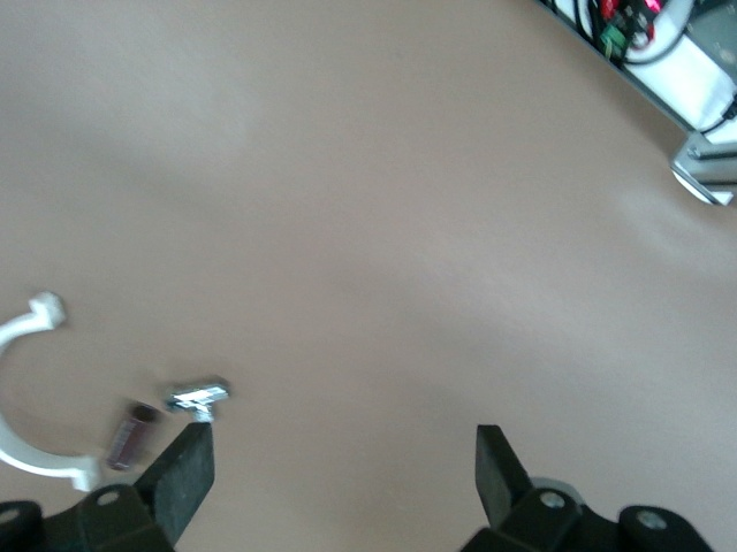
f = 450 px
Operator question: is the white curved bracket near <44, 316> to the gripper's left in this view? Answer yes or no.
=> Yes.
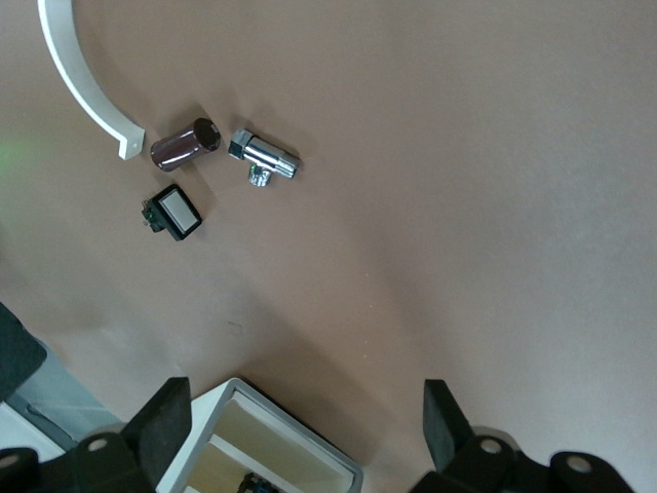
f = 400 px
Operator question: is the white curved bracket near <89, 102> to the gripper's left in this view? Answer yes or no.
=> Yes.
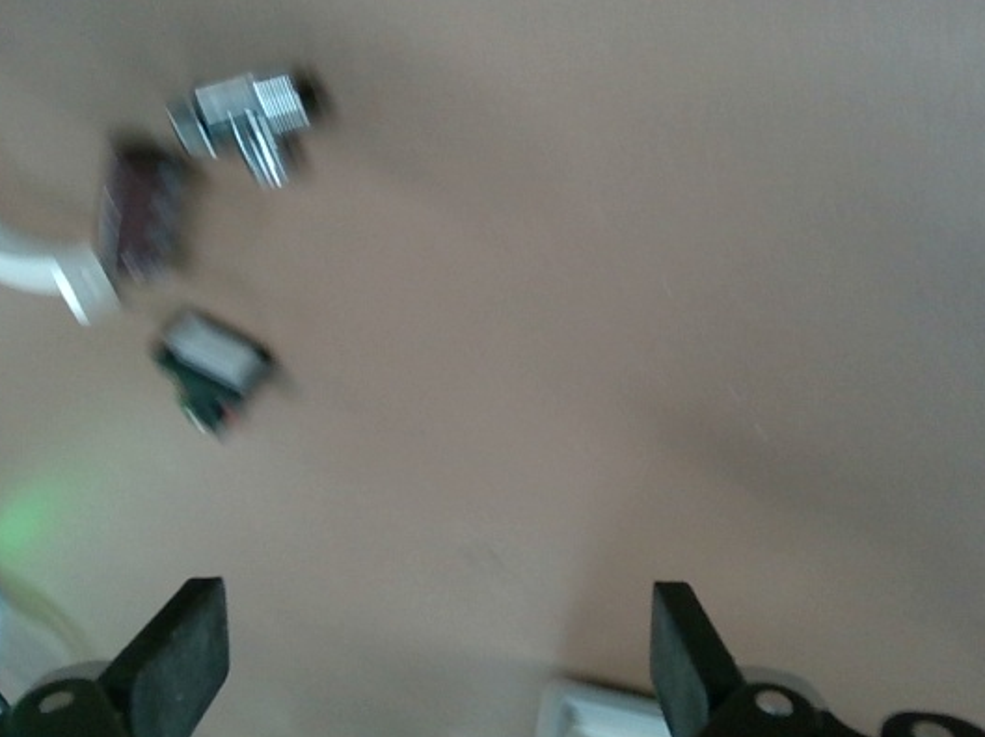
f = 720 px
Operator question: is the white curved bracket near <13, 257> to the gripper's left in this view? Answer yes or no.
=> Yes.
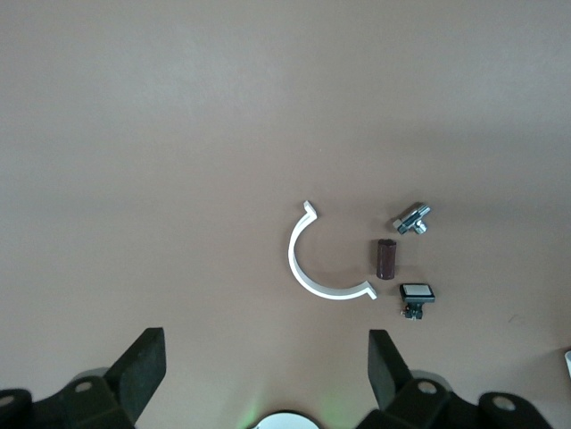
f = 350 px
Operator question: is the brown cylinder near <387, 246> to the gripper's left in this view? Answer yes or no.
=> No.
